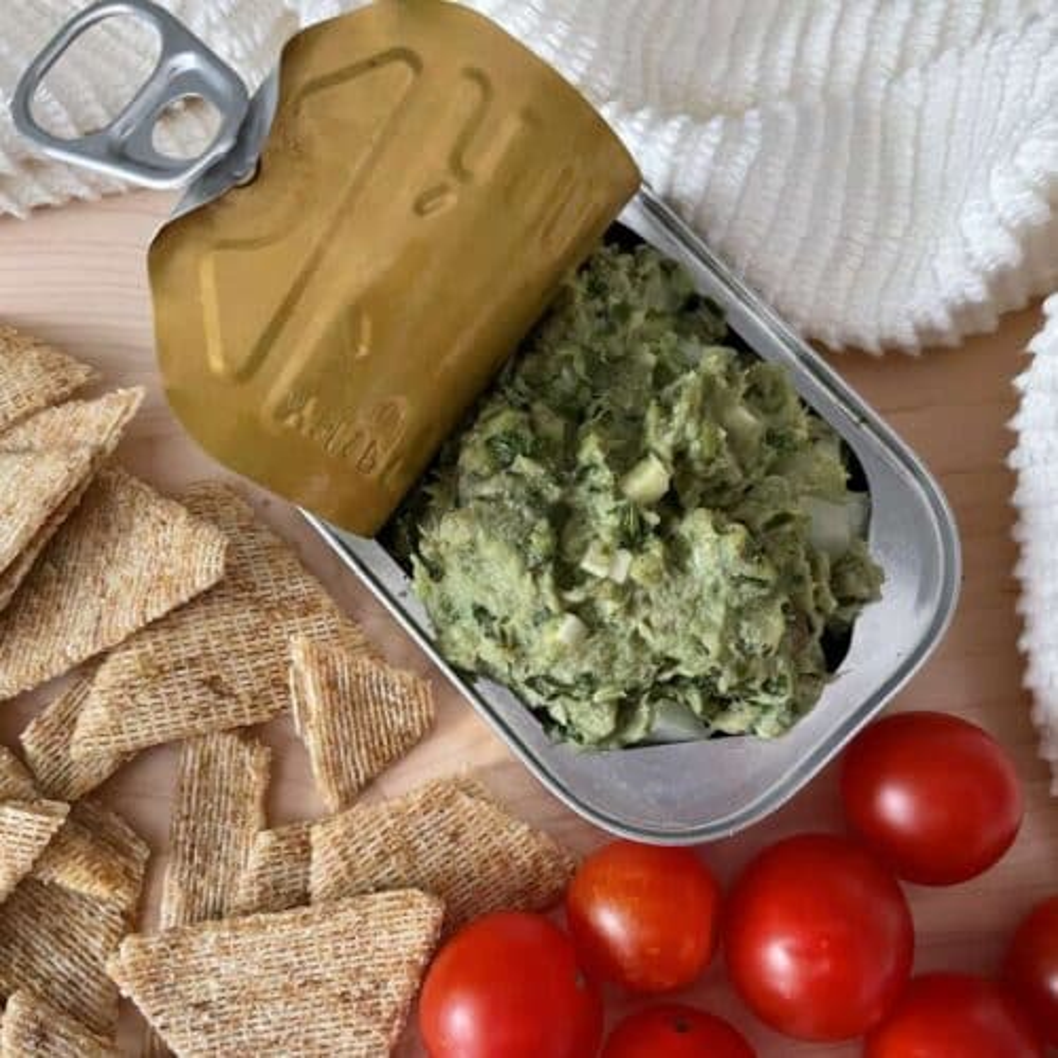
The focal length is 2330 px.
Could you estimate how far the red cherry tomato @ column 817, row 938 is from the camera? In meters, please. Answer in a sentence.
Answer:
The red cherry tomato @ column 817, row 938 is at a depth of 0.294 m.
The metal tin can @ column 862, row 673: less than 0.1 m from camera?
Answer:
no
